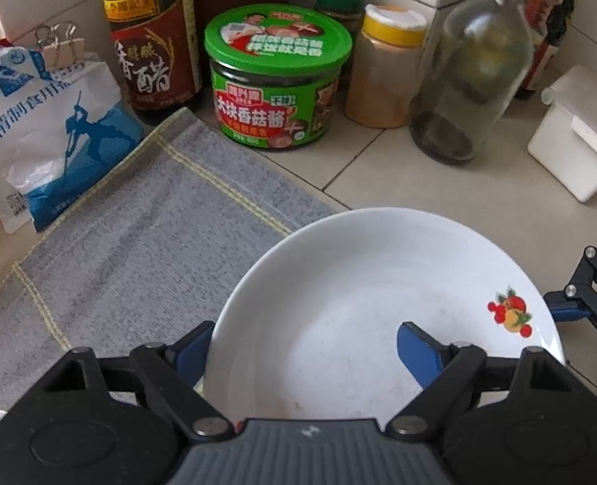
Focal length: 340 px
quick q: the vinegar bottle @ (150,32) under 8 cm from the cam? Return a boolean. False
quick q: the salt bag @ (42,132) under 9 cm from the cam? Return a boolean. False
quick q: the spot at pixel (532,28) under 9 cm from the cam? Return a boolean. False
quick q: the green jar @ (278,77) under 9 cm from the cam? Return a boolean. False
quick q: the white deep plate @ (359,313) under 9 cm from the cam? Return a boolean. False
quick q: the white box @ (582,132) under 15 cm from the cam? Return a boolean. False
